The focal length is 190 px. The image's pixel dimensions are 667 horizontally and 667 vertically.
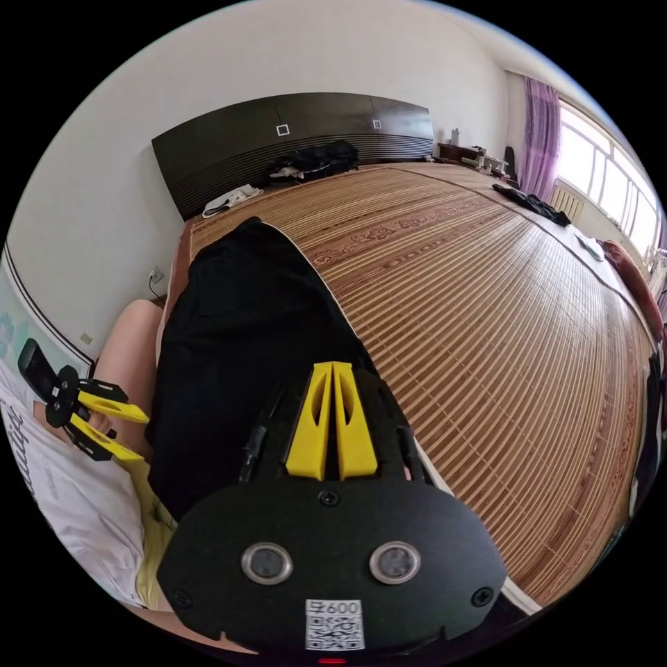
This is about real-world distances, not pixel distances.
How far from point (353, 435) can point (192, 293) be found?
0.371 m

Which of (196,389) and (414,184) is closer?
(196,389)

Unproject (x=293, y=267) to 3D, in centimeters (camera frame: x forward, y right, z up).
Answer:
(29.9, -6.1, 11.9)

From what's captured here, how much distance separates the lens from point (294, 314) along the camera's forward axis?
25.2 cm

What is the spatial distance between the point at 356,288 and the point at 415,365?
0.143 meters

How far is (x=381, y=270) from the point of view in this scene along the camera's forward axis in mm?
303

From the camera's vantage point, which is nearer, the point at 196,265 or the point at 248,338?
the point at 248,338

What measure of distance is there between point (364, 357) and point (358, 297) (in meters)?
0.103

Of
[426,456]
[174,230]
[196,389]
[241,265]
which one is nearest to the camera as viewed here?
[426,456]

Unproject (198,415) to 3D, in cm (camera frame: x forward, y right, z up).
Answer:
(19.0, -15.7, -8.7)

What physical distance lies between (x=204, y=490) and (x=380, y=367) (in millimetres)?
236

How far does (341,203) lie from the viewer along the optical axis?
502 millimetres

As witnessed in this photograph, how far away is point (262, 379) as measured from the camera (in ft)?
0.689

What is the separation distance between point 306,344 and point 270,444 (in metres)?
0.168

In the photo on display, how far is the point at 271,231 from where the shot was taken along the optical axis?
13.95 inches

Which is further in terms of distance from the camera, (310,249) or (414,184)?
(414,184)

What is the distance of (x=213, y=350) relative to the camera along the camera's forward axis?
9.36 inches

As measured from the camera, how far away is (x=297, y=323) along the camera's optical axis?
0.245 meters

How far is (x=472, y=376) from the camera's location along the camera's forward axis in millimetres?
190

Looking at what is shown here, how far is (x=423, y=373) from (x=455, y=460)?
9.9 cm

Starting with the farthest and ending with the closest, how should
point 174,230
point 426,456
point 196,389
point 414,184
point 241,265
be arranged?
point 174,230, point 414,184, point 241,265, point 196,389, point 426,456

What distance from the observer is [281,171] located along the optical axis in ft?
2.590

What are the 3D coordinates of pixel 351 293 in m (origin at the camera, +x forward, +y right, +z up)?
(0.280, 0.030, 0.069)
